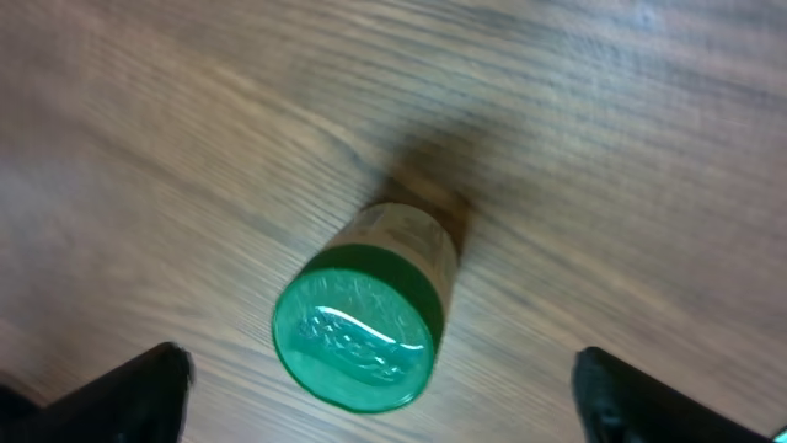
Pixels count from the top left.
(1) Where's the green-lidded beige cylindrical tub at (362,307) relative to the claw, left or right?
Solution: left
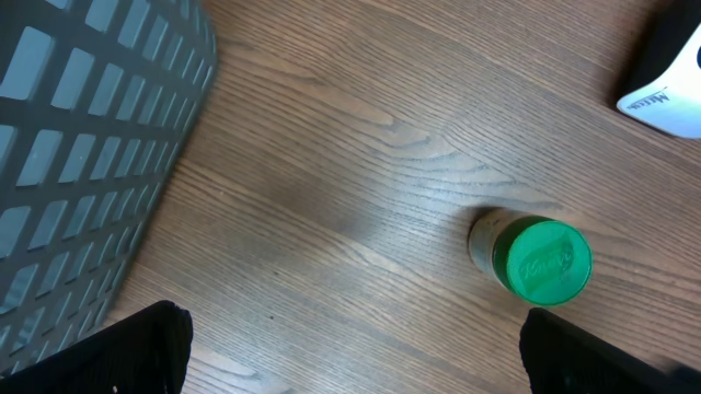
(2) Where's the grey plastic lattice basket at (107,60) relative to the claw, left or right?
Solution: left
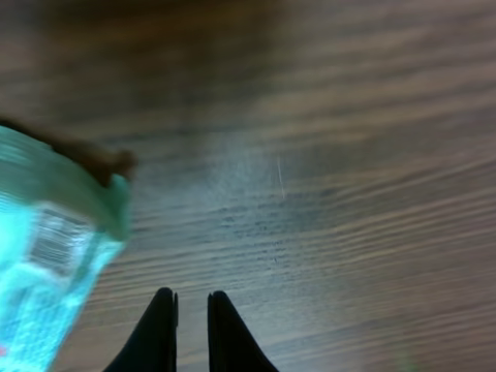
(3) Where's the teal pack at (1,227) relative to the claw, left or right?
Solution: left
